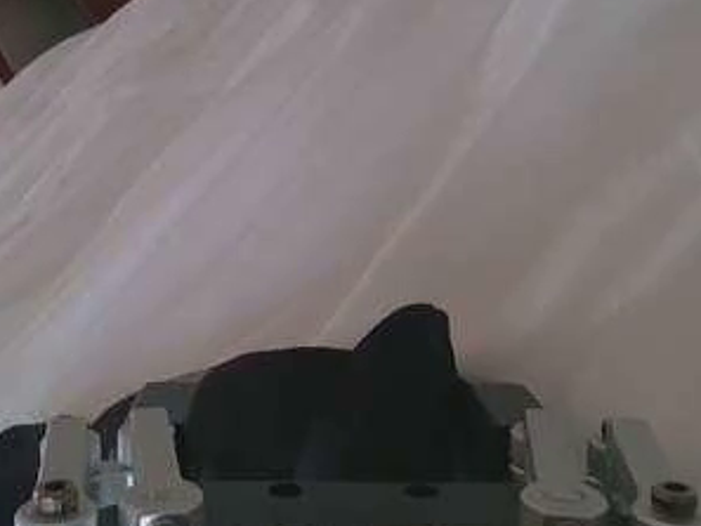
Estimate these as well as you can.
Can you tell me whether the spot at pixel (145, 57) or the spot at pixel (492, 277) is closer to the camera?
The spot at pixel (492, 277)
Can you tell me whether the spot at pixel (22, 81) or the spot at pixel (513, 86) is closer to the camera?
The spot at pixel (513, 86)
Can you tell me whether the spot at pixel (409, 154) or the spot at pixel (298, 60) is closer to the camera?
The spot at pixel (409, 154)
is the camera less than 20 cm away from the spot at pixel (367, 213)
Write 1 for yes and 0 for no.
0
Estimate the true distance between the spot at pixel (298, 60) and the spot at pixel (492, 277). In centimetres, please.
29.7 cm
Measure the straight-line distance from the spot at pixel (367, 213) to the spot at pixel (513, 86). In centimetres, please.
7.1 cm
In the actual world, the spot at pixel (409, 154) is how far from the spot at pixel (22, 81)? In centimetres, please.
116.8 cm
